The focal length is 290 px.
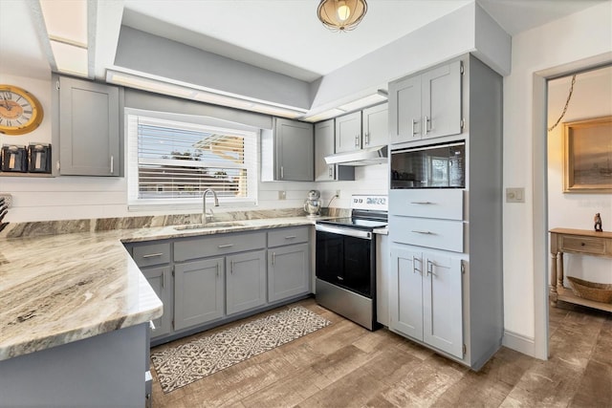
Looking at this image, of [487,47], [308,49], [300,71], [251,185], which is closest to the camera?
[487,47]

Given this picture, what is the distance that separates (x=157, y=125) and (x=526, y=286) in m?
3.57

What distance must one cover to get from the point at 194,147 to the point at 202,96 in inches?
25.3

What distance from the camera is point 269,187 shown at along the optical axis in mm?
3590

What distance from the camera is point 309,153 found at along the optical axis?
3.58 metres

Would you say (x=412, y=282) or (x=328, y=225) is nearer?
(x=412, y=282)

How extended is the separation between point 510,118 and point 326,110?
5.39 ft

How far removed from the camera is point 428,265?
215 cm

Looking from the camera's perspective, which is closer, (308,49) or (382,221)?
(308,49)

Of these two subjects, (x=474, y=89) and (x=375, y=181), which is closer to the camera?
(x=474, y=89)

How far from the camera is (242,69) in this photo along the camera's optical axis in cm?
270

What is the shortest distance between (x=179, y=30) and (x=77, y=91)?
94 centimetres

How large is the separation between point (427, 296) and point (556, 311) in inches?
72.6

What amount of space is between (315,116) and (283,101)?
46 centimetres

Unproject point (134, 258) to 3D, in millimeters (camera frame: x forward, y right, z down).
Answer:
(2168, -1303, 414)

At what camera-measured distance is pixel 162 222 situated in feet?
9.19

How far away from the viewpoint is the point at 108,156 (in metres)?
2.36

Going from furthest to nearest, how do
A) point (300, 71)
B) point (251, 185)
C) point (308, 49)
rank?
point (251, 185)
point (300, 71)
point (308, 49)

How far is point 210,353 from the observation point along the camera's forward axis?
86.5 inches

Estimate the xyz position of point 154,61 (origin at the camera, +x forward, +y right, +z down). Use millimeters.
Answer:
(2225, -1180, -1110)

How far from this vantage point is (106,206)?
256 centimetres

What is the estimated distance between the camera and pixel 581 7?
1.89 m

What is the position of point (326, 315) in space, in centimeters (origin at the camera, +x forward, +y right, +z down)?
(285, 20, 112)
